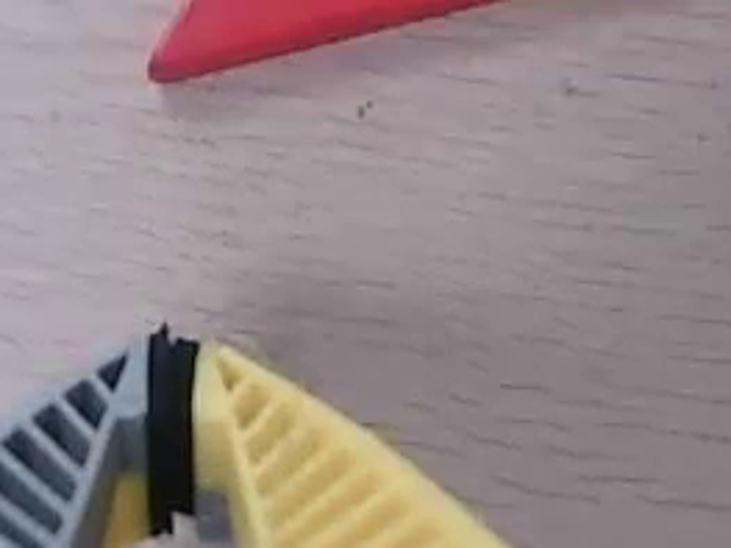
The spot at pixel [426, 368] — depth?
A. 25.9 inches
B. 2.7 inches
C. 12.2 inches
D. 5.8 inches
D.

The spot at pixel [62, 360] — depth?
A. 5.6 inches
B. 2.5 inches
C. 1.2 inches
A.

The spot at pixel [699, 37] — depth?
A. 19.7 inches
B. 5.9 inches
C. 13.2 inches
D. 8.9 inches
B.

